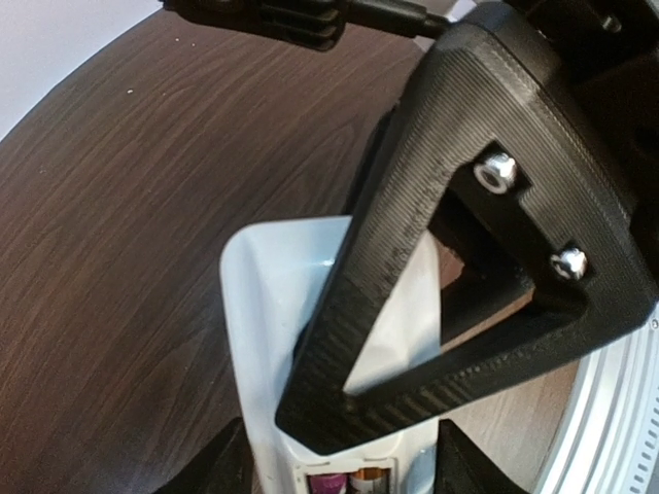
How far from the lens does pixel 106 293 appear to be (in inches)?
9.17

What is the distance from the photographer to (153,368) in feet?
0.704

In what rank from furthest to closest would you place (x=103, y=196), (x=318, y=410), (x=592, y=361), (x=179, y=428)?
(x=103, y=196) → (x=592, y=361) → (x=179, y=428) → (x=318, y=410)

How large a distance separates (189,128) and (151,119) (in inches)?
2.06

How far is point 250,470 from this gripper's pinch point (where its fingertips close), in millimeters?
30

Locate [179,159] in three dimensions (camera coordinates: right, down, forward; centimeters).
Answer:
(-14.6, -9.1, 28.8)

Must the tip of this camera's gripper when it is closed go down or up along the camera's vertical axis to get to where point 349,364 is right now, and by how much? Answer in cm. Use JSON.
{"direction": "up", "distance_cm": 3.4}

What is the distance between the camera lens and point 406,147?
0.157 feet

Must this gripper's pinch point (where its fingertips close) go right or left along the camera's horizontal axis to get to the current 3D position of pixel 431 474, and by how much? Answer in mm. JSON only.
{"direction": "right", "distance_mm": 23}

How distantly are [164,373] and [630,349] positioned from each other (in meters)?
0.395

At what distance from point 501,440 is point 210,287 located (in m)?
0.241

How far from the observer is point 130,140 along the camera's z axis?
0.297 metres

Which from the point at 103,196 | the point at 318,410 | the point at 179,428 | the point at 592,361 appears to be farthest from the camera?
the point at 103,196

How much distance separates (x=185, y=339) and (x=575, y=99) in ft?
0.814

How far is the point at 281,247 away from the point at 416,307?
30 mm

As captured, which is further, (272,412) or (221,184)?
(221,184)

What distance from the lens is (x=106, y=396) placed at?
202mm

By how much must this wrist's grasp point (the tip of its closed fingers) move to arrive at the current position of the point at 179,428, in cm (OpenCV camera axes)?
(-10.9, 6.3, 10.7)

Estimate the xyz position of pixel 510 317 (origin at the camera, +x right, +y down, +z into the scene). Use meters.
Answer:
(0.035, 0.012, 0.063)

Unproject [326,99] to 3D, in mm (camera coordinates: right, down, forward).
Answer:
(-12, -161, 327)

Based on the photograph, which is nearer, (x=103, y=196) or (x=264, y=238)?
(x=264, y=238)

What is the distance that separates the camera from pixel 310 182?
0.929 feet

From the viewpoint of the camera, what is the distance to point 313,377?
61 millimetres

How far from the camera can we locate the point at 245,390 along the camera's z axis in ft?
0.241

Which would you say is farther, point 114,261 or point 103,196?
point 103,196

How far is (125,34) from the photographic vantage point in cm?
39.1

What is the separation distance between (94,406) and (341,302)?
252 millimetres
